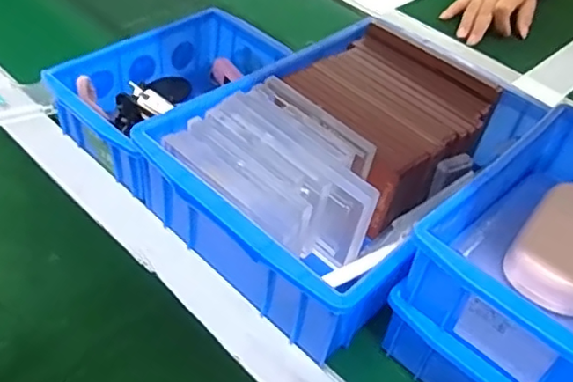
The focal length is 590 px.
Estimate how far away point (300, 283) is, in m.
0.43
